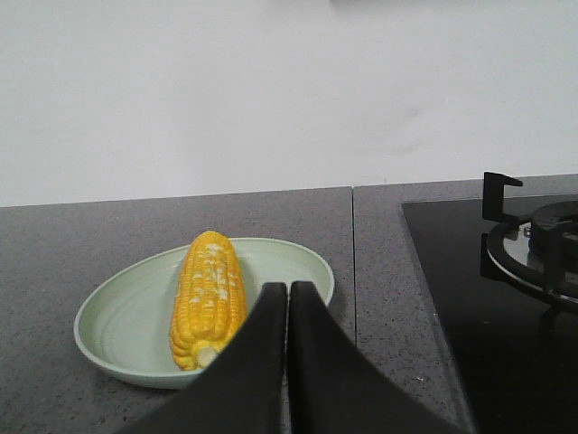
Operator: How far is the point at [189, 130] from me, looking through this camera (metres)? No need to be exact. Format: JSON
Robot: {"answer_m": 0.64}
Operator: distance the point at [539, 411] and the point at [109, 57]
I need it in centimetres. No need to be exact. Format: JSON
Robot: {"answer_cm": 63}
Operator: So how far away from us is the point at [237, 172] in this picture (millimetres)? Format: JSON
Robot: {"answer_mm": 653}
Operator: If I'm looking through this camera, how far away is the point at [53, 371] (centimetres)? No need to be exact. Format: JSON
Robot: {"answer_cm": 32}
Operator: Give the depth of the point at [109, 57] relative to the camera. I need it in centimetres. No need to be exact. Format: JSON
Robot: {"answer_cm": 62}
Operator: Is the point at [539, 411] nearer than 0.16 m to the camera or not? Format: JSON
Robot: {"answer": false}
